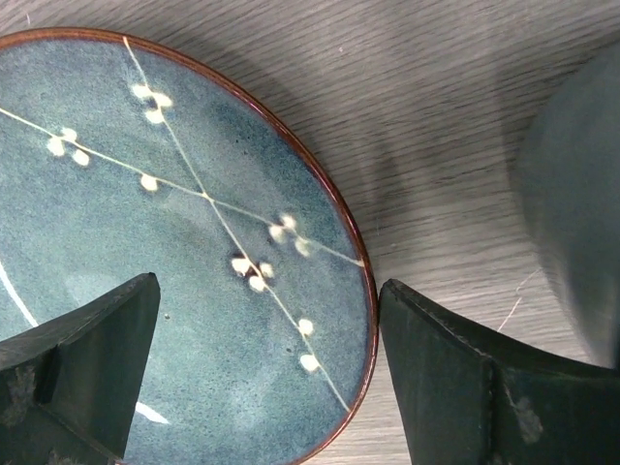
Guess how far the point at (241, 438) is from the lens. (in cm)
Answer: roughly 19.7 cm
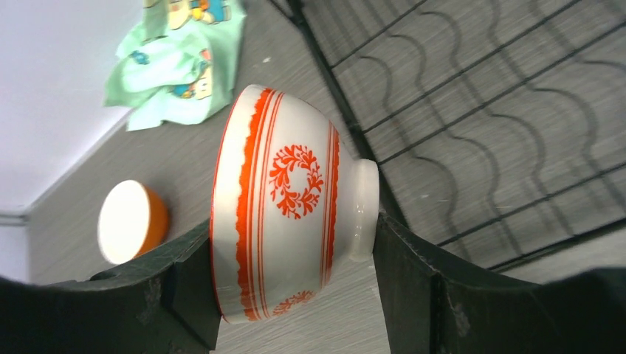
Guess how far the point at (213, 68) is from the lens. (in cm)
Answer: roughly 44.1 cm
